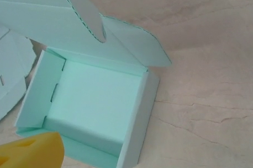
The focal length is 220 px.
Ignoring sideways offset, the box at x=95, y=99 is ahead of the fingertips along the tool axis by 16.1cm.
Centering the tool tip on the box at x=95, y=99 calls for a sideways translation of 8.3cm left.
